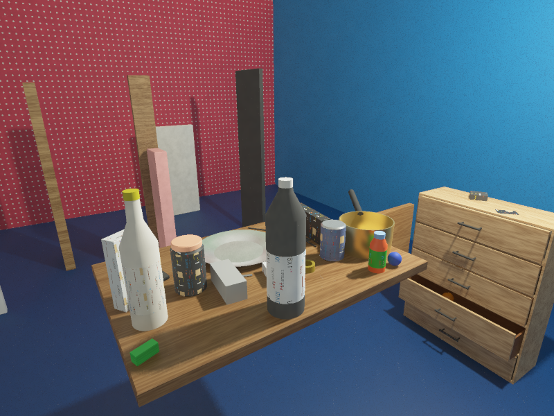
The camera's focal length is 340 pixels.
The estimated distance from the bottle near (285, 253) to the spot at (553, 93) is 238.5 centimetres.
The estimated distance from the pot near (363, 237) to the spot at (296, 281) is 35.4 centimetres.
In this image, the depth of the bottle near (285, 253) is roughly 71.2 centimetres.
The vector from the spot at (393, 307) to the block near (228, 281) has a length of 176.4 centimetres.
